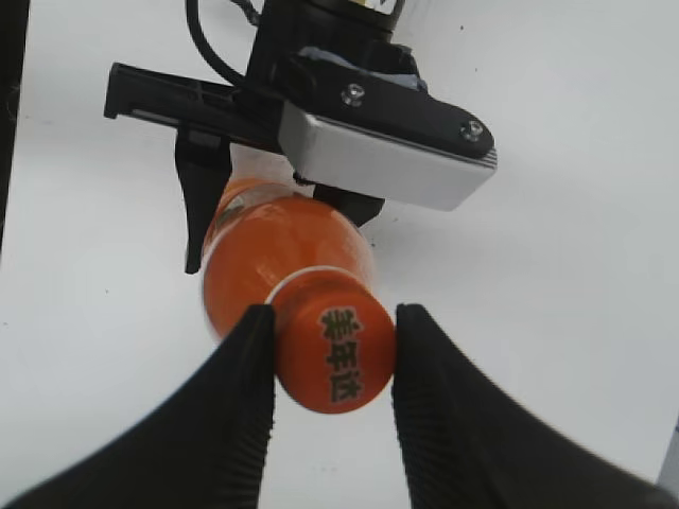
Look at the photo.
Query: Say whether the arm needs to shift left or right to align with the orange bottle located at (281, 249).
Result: left
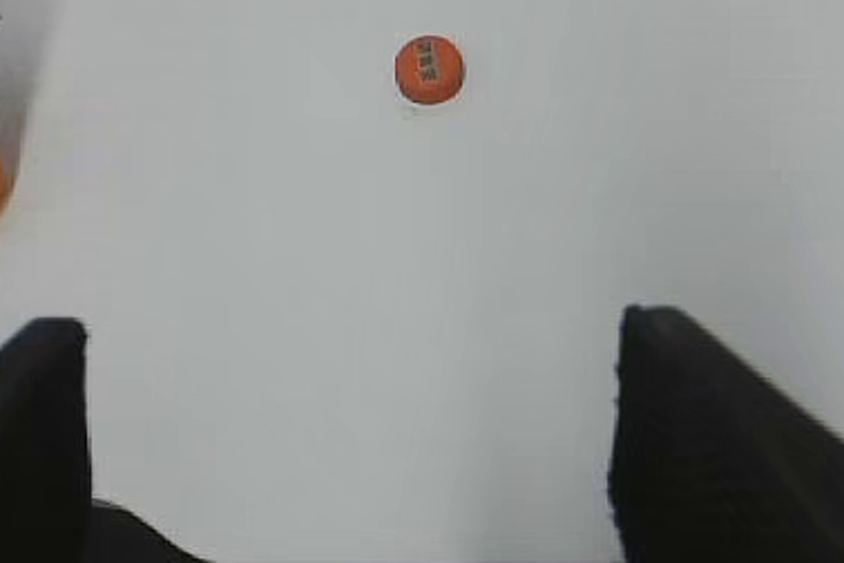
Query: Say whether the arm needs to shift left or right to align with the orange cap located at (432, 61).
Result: right
